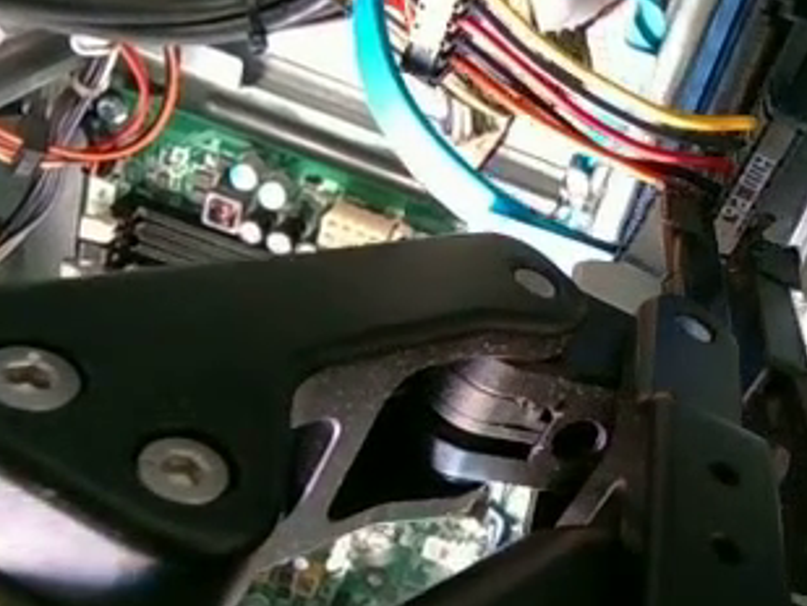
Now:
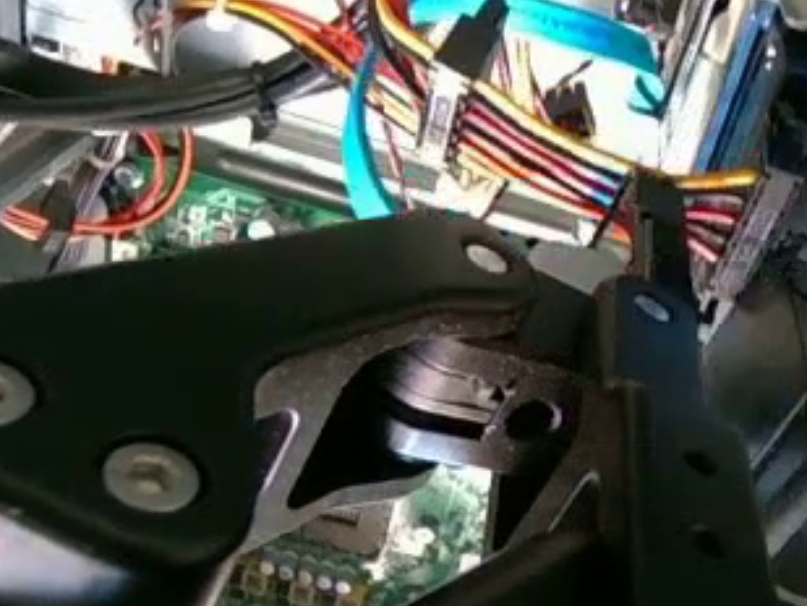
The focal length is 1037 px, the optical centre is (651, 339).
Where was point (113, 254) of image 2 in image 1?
[90, 191]
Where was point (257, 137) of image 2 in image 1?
[246, 79]
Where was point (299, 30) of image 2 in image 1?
out of view
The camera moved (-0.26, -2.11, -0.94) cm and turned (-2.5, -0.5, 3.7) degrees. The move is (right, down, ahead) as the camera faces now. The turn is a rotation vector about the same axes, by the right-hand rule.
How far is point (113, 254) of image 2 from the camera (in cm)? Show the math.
In image 1: (90, 191)
Lens distortion: small
Corrected for the turn = (90, 191) rotated by (2.5, 0.5, -3.7) degrees = (88, 182)
Shift in y = 182 - 254 = -72 px
Pixels from centre = 182 - 339 = -157 px
Depth = (focal length * move down - pixels from centre * move ahead) / shift = (1037 * (-2.11) - (-157) * (-0.94)) / (-72) = (-2188.07 - 147.58) / (-72) = -2335.65 / (-72) = 32.4 cm
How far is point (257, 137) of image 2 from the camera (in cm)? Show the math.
In image 1: (246, 79)
Lens distortion: small
Corrected for the turn = (246, 79) rotated by (2.5, 0.5, -3.7) degrees = (234, 58)
Shift in y = 58 - 137 = -79 px
Pixels from centre = 58 - 339 = -281 px
Depth = (focal length * move down - pixels from centre * move ahead) / shift = (1037 * (-2.11) - (-281) * (-0.94)) / (-79) = (-2188.07 - 264.14) / (-79) = -2452.21 / (-79) = 31.0 cm
